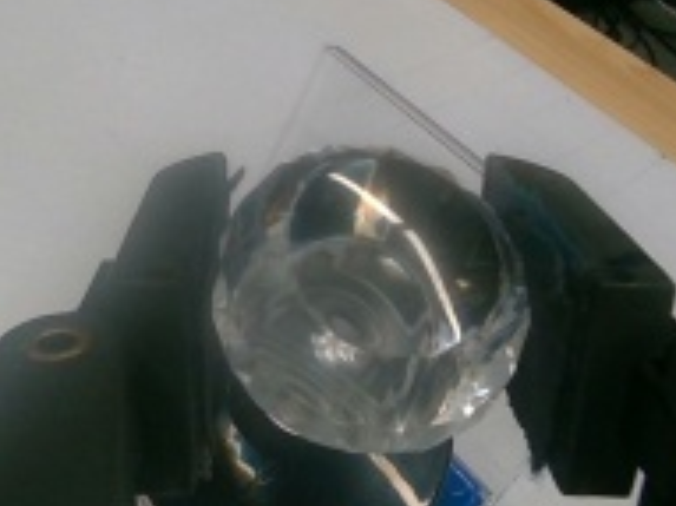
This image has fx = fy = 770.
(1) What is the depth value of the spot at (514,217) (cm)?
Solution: Roughly 9.4 cm.
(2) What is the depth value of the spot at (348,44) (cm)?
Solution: Roughly 42.1 cm.
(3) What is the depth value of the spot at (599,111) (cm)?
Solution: Roughly 42.0 cm.
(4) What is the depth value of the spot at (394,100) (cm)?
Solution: Roughly 25.3 cm.
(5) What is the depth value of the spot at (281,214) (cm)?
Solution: Roughly 8.9 cm.
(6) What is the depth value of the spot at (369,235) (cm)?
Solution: Roughly 8.8 cm.
